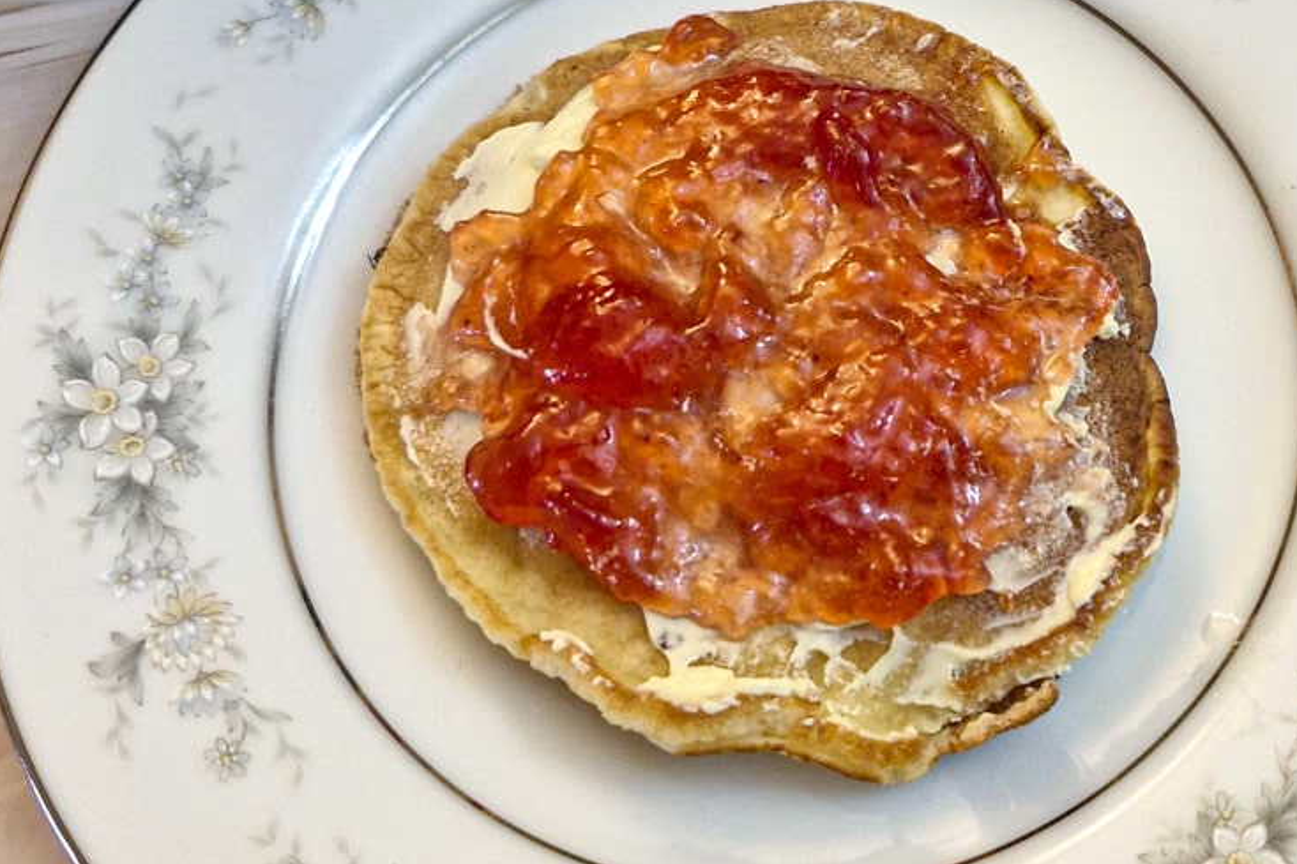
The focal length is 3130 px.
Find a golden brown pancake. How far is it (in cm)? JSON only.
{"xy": [799, 654], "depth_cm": 32.4}
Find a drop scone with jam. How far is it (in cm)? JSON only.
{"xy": [778, 391], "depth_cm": 32.7}
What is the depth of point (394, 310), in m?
0.344
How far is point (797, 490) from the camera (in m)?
0.321
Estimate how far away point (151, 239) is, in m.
0.348
